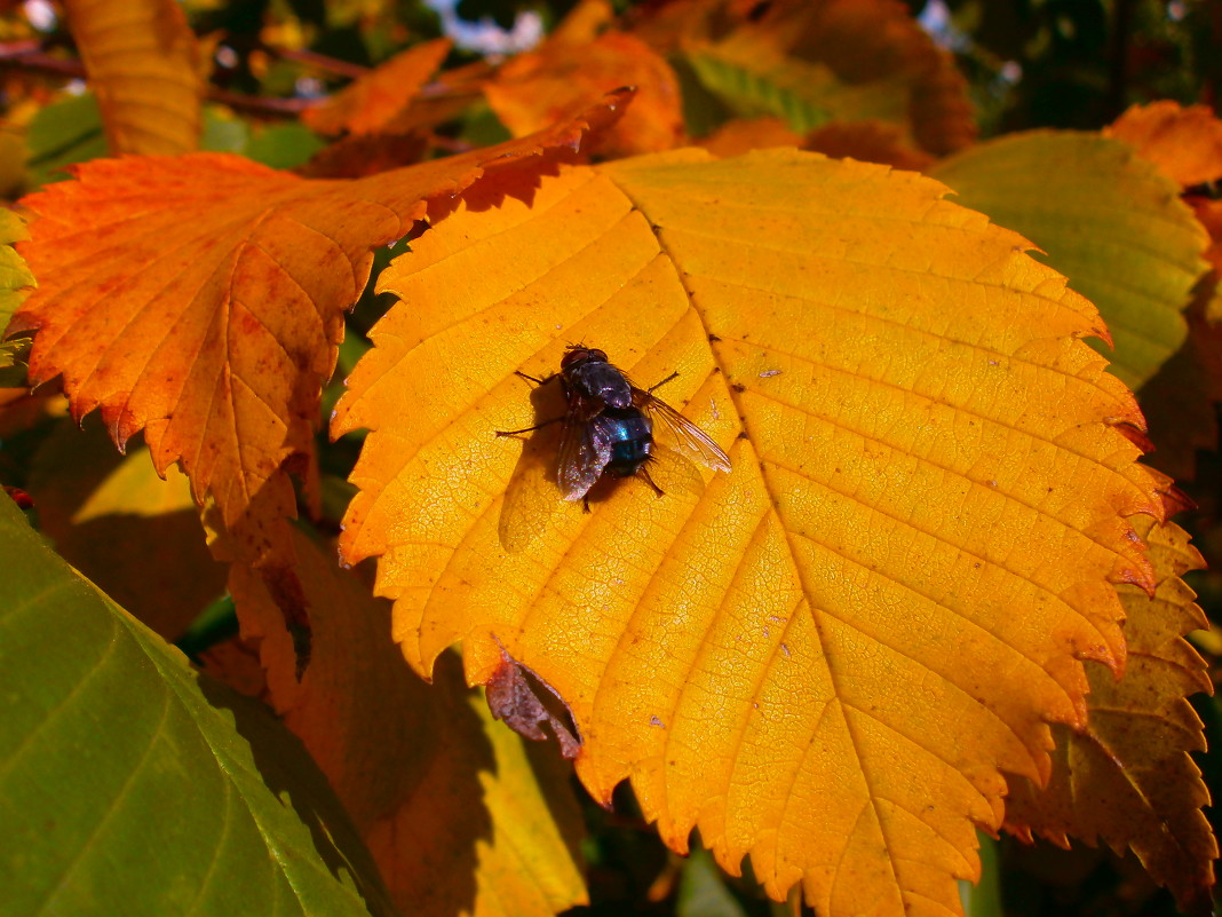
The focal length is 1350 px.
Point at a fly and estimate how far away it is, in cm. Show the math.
Location: (613, 426)
Endpoints: (518, 374), (729, 467)
Size in pixels = √((729 - 518)² + (467 - 374)²) = 231 px
Physical size ≈ 1.6 cm
Distance from the camera = focal length · physical size / size in pixels = 1350 · 1.6 / 231 = 9.4 cm
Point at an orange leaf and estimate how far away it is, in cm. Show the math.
Location: (219, 305)
Endpoints: (68, 393), (625, 100)
Size in pixels = √((625 - 68)² + (393 - 100)²) = 629 px
Physical size ≈ 4.1 cm
Distance from the camera = focal length · physical size / size in pixels = 1350 · 4.1 / 629 = 8.8 cm
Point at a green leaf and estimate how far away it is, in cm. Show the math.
Location: (1095, 231)
Endpoints: (992, 141), (1185, 324)
Size in pixels = √((1185 - 992)² + (324 - 141)²) = 266 px
Physical size ≈ 2.2 cm
Distance from the camera = focal length · physical size / size in pixels = 1350 · 2.2 / 266 = 11.2 cm
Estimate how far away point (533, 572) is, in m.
0.084
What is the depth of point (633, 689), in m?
0.083
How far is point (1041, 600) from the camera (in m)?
0.082
